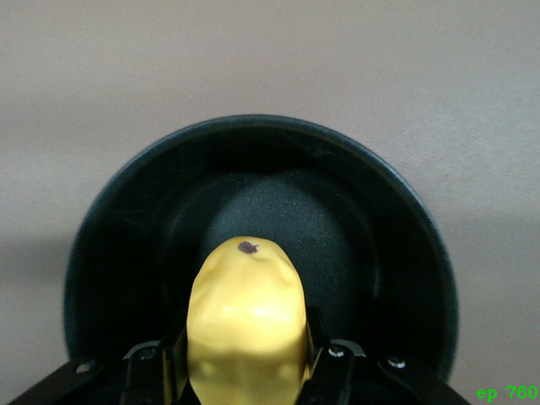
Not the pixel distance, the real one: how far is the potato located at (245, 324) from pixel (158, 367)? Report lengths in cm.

Best guess: 3.2 centimeters.

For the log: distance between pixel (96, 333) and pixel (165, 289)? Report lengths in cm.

That's roughly 6.5 centimeters.

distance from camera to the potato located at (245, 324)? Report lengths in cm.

11.9 centimeters, roughly.

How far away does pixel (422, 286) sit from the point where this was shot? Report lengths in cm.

Roughly 15.7 centimeters from the viewpoint.

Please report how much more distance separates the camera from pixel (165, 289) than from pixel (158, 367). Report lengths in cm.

Looks like 11.1 centimeters.

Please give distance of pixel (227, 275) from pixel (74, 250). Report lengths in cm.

About 7.2 centimeters.

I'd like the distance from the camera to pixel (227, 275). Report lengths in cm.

Roughly 12.9 centimeters.

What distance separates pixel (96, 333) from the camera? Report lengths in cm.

Roughly 15.5 centimeters from the viewpoint.

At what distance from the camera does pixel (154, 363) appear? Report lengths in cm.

Estimated at 11.0 centimeters.

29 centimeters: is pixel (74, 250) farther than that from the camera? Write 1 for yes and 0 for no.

0

